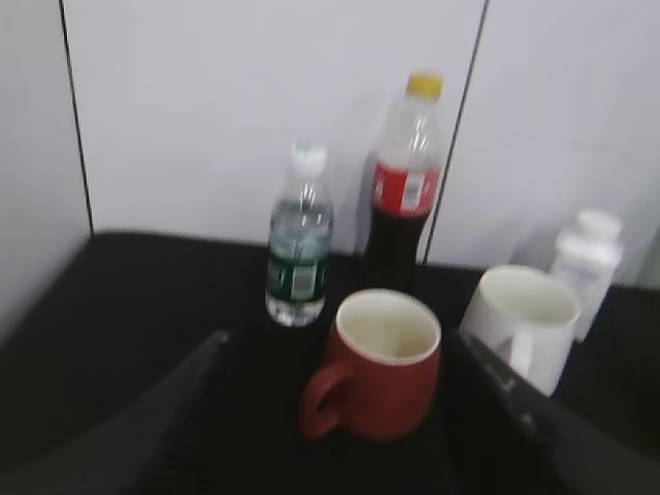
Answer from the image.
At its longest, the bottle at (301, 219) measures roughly 17.0 centimeters.
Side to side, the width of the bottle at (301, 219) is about 5.3 centimeters.
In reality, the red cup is 8.7 centimeters wide.
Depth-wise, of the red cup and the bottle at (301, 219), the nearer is the red cup.
